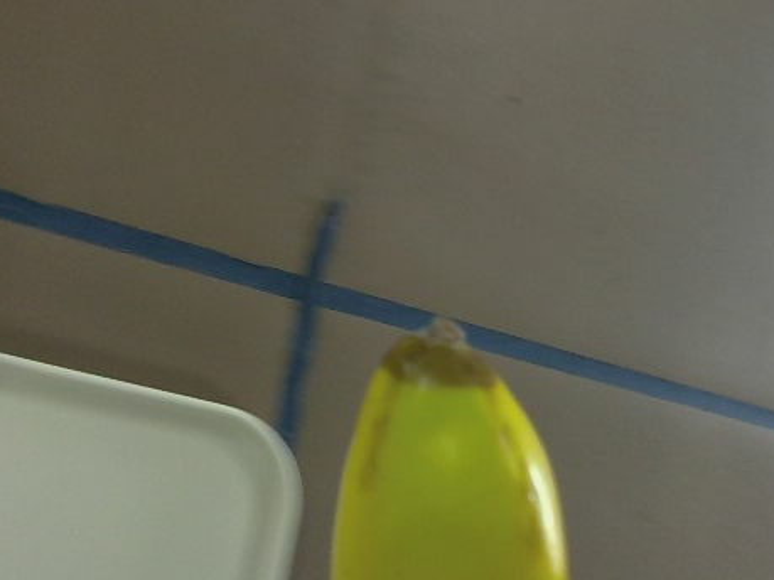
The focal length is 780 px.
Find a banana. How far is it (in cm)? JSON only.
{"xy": [449, 550], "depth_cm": 10.6}
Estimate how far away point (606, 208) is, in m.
0.376
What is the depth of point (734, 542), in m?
0.401
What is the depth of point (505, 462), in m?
0.115
